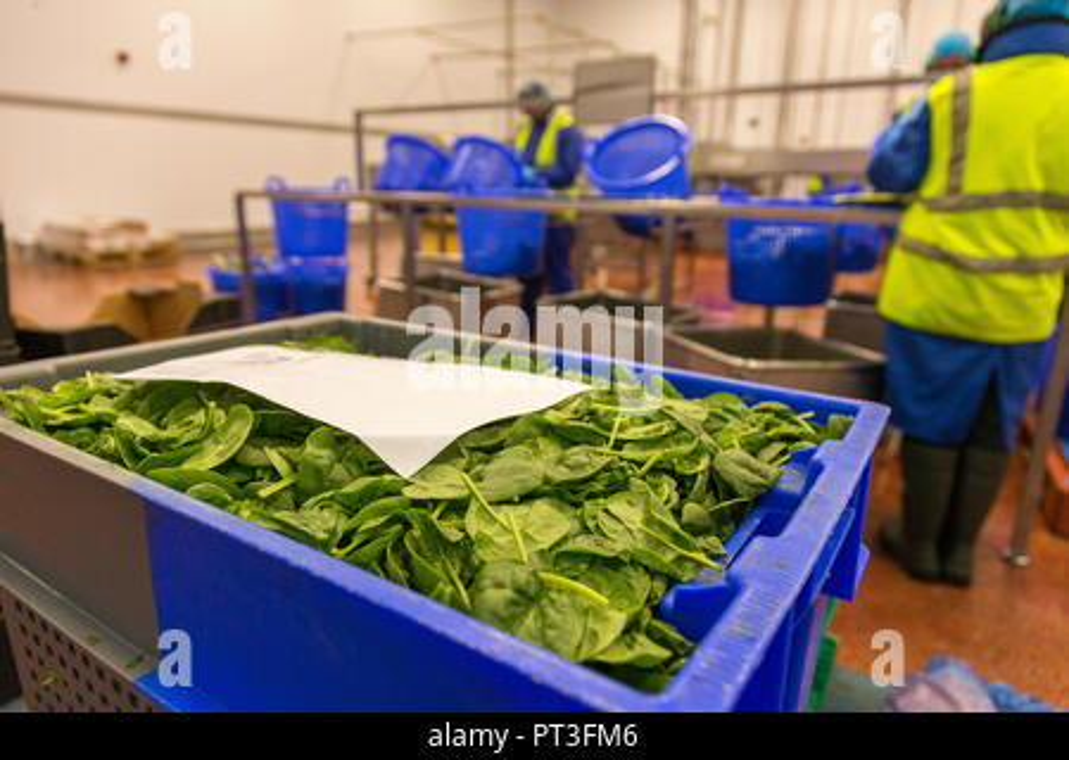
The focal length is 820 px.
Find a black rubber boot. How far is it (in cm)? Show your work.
Pixel: (922, 509)
Opposite edges: (913, 575), (932, 447)
Span in pixels = √((932 - 913)² + (575 - 447)²) = 129 px
True span ≈ 35.5 cm
Distance = focal length × true span / span in pixels = 820 × 35.5 / 129 = 225.7 cm
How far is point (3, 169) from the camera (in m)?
5.996
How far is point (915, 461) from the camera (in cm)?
224.5
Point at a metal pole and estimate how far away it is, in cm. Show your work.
Pixel: (245, 262)
Opposite edges: (238, 193), (250, 324)
Span in pixels = √((250 - 238)² + (324 - 193)²) = 132 px
True span ≈ 52.9 cm
Distance = focal length × true span / span in pixels = 820 × 52.9 / 132 = 328.6 cm
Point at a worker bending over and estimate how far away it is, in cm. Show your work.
Pixel: (561, 176)
Opposite edges: (533, 326), (542, 84)
Span in pixels = √((542 - 533)² + (326 - 84)²) = 242 px
True span ≈ 132.8 cm
Distance = focal length × true span / span in pixels = 820 × 132.8 / 242 = 450.0 cm
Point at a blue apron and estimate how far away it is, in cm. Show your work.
Pixel: (956, 383)
Opposite edges: (887, 383), (1039, 381)
Span in pixels = √((1039 - 887)² + (383 - 381)²) = 152 px
True span ≈ 39.6 cm
Distance = focal length × true span / span in pixels = 820 × 39.6 / 152 = 213.6 cm
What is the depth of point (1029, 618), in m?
2.070
